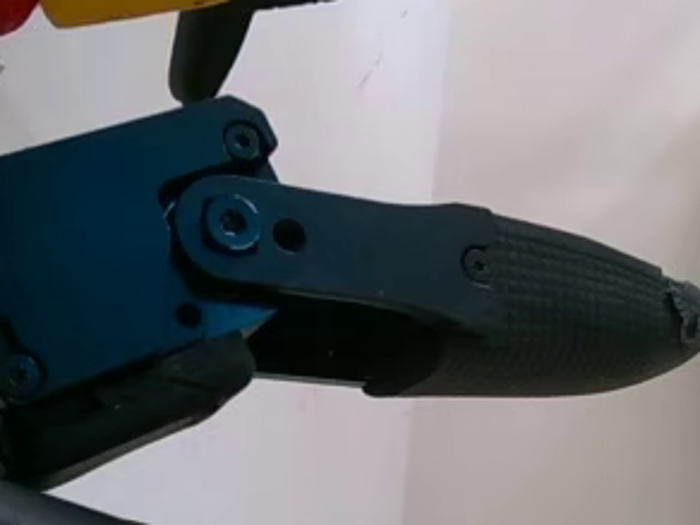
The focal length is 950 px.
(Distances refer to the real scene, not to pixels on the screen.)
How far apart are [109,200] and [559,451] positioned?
2.127ft

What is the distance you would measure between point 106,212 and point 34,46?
224 millimetres

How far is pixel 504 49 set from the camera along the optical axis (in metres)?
0.936

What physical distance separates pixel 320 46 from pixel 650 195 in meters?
0.397

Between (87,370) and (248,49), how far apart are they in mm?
377

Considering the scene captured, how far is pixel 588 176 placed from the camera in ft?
2.769

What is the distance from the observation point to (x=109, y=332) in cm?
8.1

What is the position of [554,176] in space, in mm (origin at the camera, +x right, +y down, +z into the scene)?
(179, -73, 855)

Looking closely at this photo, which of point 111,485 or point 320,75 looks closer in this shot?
point 111,485

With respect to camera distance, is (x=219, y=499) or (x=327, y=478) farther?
(x=327, y=478)

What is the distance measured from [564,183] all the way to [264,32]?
0.452 meters

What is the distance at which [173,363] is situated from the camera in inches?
3.28

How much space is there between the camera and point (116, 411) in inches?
3.21

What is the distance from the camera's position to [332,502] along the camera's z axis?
51.5 centimetres

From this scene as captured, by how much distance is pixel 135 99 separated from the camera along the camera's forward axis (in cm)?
34.2

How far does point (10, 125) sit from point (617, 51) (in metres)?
0.723

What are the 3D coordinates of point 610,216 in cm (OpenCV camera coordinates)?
(21.9, -3.6, 82.0)

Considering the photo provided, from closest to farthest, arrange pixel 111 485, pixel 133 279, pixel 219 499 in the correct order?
1. pixel 133 279
2. pixel 111 485
3. pixel 219 499

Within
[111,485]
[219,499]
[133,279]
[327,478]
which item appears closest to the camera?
[133,279]

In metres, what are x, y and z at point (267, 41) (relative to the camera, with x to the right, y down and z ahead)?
(-0.040, -0.104, 0.464)

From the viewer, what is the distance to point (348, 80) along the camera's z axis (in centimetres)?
57.4

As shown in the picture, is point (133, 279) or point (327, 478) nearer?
point (133, 279)

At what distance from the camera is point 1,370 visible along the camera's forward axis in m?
0.077
